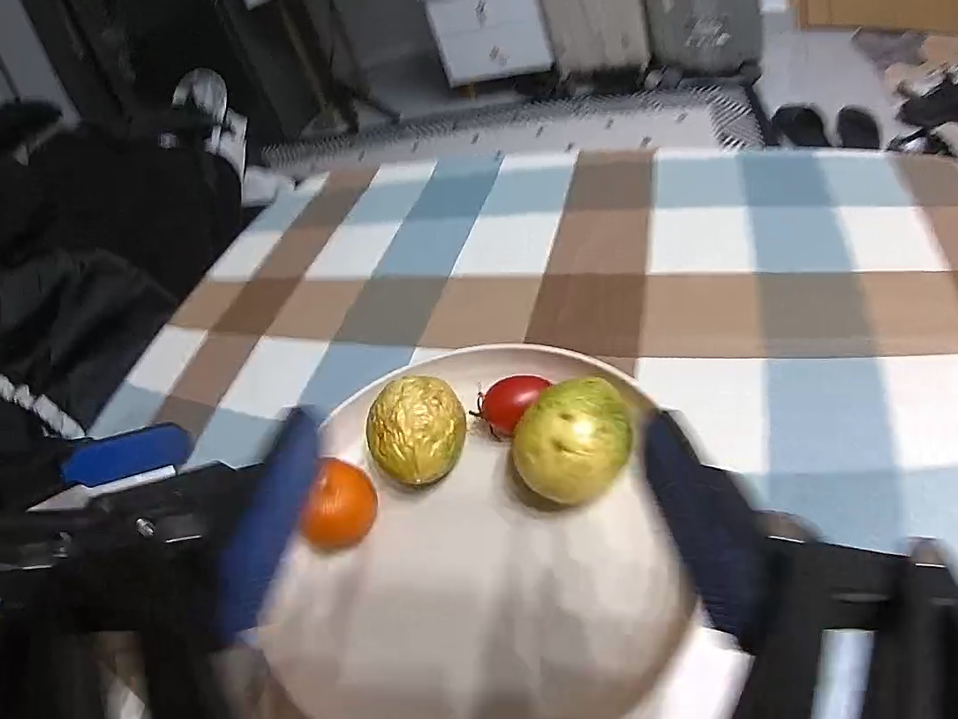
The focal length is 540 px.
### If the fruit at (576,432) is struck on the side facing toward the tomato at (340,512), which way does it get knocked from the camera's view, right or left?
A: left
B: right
B

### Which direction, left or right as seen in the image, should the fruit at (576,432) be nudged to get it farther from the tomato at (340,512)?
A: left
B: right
B

